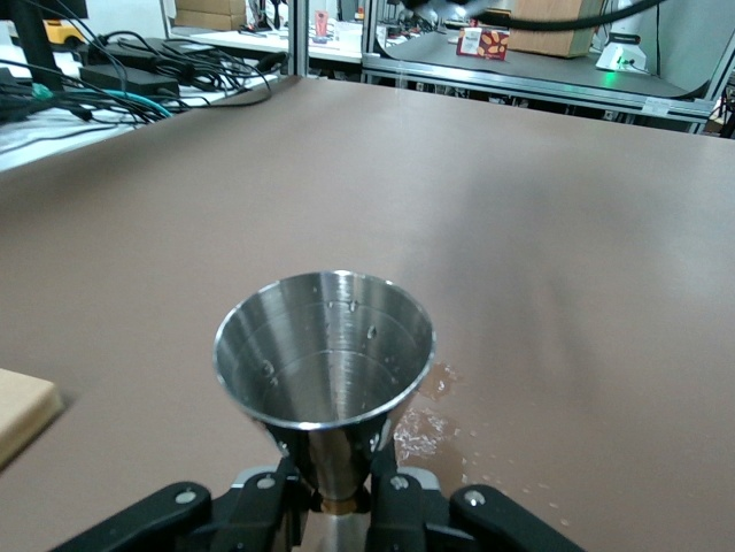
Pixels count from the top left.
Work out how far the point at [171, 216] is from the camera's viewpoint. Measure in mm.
Depth: 421 mm.
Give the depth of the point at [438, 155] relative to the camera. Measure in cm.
That's 65.9 cm.
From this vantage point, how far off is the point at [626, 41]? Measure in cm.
194.5 cm, roughly.
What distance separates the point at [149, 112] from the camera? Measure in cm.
It's roughly 71.1 cm from the lens.
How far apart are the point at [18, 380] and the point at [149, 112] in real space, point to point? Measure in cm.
roughly 61.4 cm
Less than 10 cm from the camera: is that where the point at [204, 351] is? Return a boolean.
False
